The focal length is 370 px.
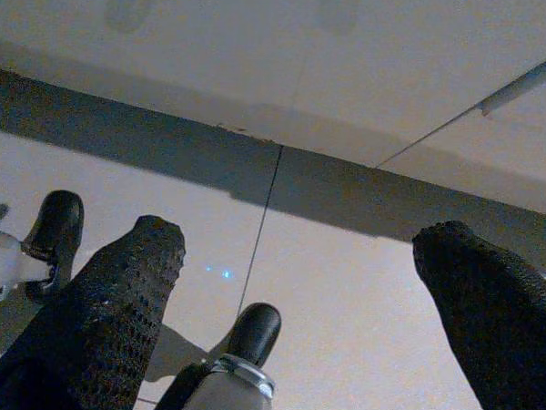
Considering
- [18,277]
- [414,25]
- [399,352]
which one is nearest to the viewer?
[414,25]

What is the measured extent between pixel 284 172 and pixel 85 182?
13.61 inches

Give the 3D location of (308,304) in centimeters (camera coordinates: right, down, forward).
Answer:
(5.9, 17.0, 62.5)

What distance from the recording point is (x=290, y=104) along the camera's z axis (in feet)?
1.416

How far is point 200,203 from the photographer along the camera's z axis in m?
0.639

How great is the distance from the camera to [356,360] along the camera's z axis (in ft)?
2.025

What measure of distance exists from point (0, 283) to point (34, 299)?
15.9cm

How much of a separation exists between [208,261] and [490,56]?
503 millimetres

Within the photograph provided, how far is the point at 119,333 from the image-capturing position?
0.066 m

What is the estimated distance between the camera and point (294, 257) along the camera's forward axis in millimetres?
634

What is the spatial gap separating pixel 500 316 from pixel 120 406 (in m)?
0.074

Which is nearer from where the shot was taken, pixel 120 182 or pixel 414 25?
pixel 414 25

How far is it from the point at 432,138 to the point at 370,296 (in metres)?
0.317

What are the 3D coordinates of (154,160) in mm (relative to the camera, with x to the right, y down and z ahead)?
(-208, -78, 641)

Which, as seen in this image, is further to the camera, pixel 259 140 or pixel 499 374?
pixel 259 140

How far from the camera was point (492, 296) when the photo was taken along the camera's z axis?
0.234 feet

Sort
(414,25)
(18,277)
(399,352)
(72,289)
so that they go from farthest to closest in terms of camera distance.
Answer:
(399,352)
(18,277)
(414,25)
(72,289)

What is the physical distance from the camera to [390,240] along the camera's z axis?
2.101 feet

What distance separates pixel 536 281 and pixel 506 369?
1.7 centimetres

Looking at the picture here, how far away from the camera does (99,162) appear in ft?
2.089

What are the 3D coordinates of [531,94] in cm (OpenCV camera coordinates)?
(19.8, -8.4, 27.4)

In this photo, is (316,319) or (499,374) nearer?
(499,374)

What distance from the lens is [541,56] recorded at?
0.236 meters
